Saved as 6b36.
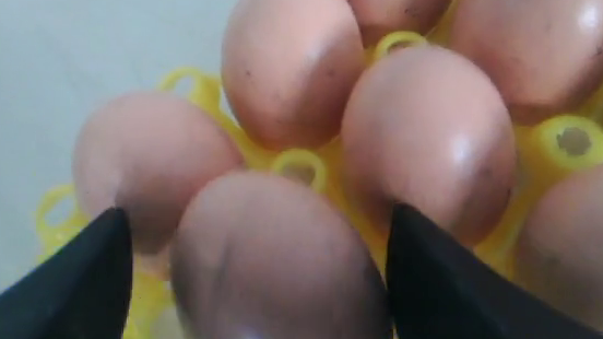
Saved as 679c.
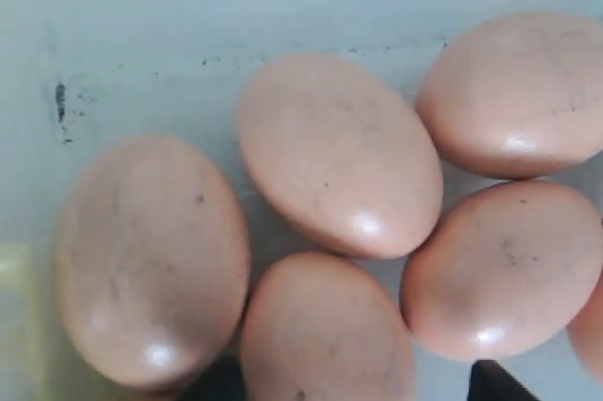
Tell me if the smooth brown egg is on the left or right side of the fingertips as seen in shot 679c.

Left.

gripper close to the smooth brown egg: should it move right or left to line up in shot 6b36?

Right.

